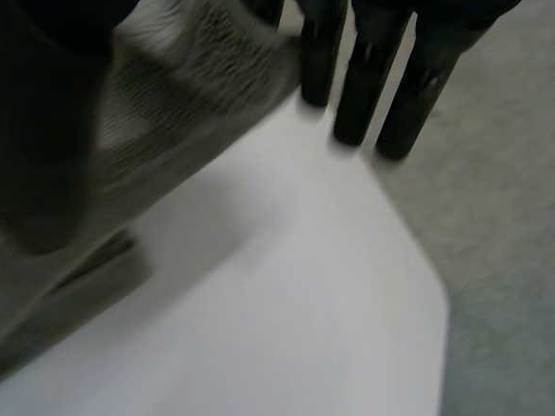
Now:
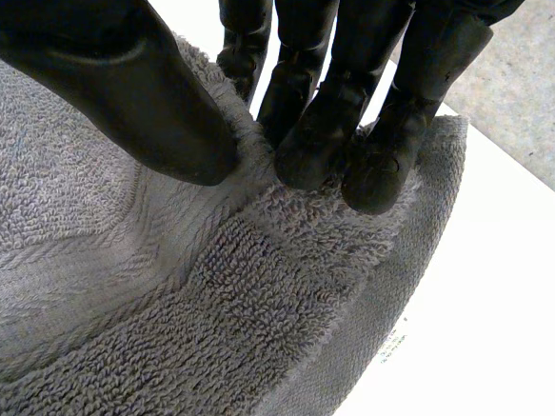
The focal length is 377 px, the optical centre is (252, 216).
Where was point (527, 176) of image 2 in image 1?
[359, 164]
